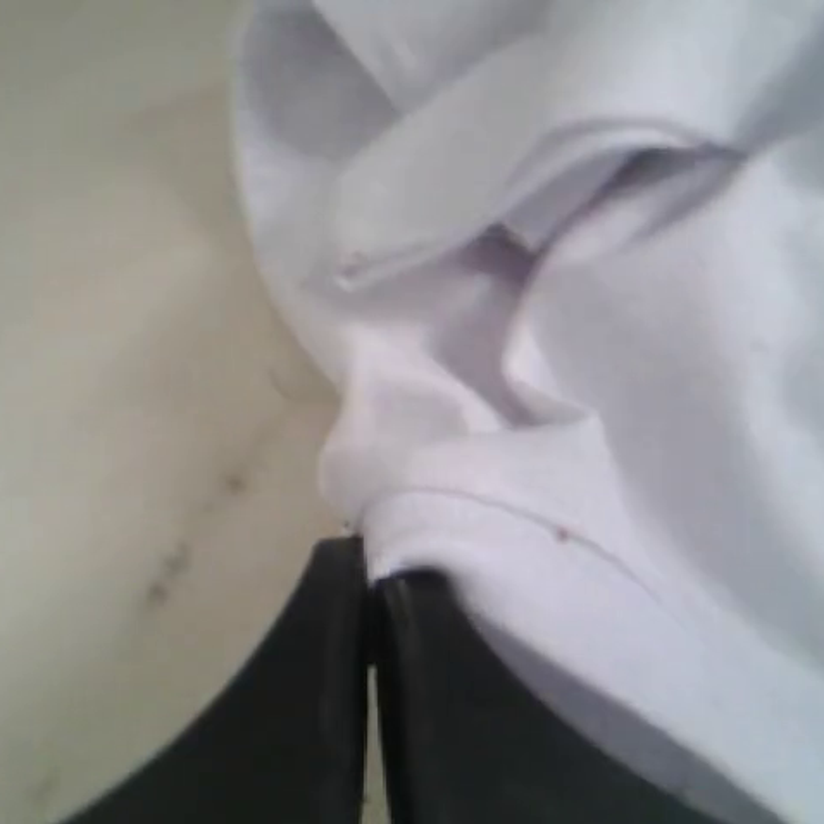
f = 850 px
offset from gripper axis to the white fabric seen at (623, 216) (centimeters; use signs: + is right and down):
(+4.6, -4.4)
measured depth of the white fabric seen at (623, 216) (centimeters):
15.6
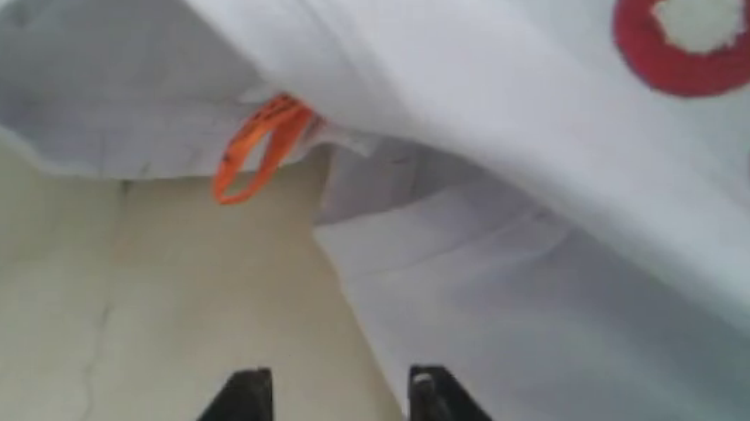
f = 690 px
offset from gripper axis to the white fabric seen at (116, 44) (centimeters; positive means right and down):
(-7.2, -5.0)
measured depth of the orange tag (centimeters):
20.4
